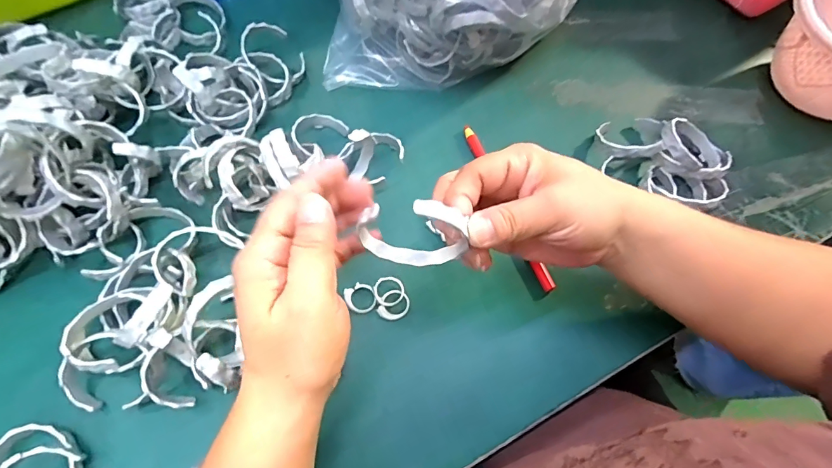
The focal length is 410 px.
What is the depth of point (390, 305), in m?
0.30
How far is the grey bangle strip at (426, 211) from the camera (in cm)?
23.1
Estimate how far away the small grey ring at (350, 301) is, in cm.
30.6
